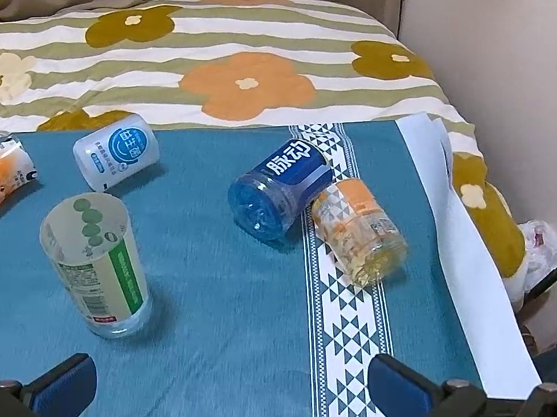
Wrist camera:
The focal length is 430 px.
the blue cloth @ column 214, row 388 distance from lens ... 0.301 m
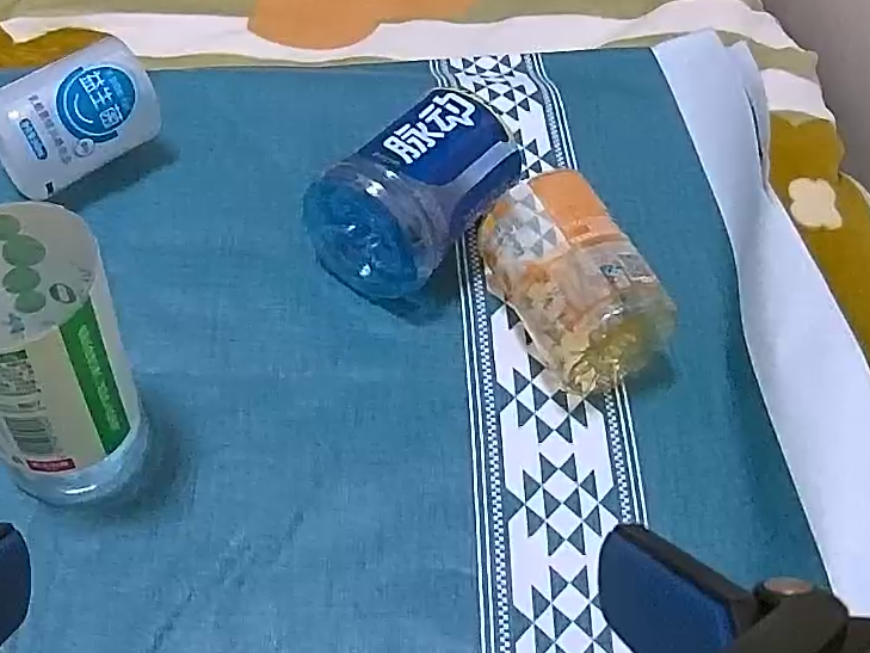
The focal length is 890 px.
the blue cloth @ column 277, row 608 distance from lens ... 0.304 m
